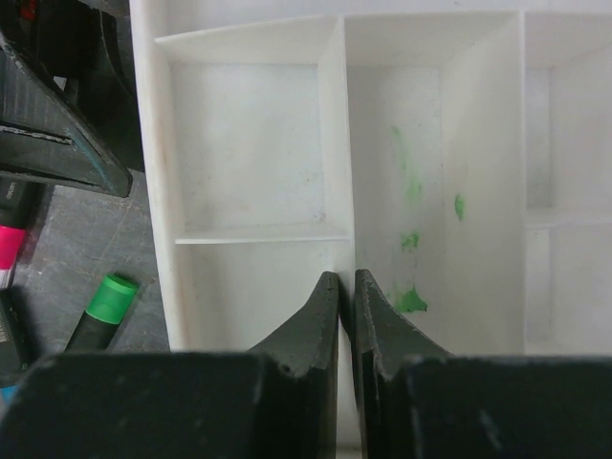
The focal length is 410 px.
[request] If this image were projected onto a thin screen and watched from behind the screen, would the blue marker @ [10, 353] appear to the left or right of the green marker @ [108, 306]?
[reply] right
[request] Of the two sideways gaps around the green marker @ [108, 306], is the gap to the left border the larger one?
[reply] no
